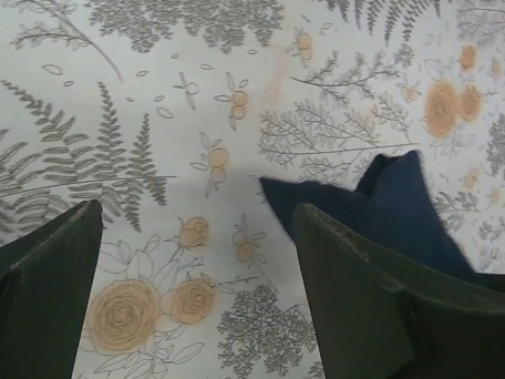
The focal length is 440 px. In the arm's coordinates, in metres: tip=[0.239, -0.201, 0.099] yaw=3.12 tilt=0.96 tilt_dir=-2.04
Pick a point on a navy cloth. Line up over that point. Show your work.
Navy cloth: pixel (390, 210)
Going straight down, the gripper lands at: (113, 190)
Error right in the picture ≈ 0.070 m
Error up in the picture ≈ 0.000 m
Picture right, in the arm's axes = (cos(yaw), sin(yaw)) = (cos(3.12), sin(3.12)) = (-1.000, 0.022)
Picture up, in the arm's axes = (-sin(yaw), cos(yaw)) = (-0.022, -1.000)
Move = error right × picture right + error up × picture up = 0.070 × (-1.000, 0.022) + 0.000 × (-0.022, -1.000) = (-0.070, 0.002) m
Target = tip + move = (0.239, -0.201) + (-0.070, 0.002) = (0.169, -0.199) m
Distance to move = √((-0.070)² + 0.002²) = 0.070 m
Already lined up (within 0.02 m)? 0.070 ≥ 0.02, so no
